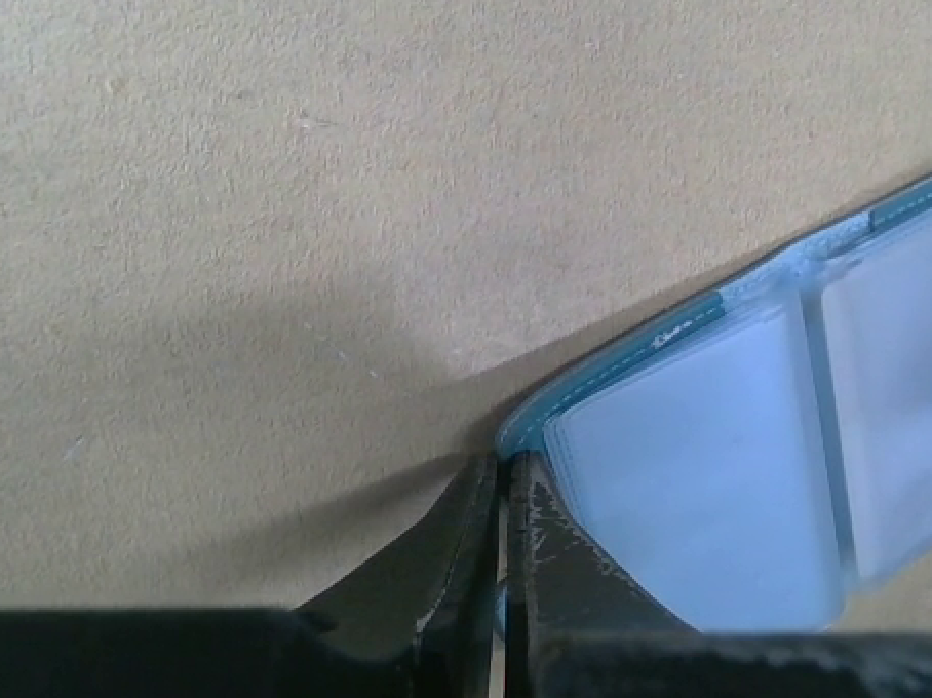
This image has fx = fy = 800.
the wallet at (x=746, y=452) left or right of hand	right
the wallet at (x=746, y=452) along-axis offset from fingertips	0.7 in
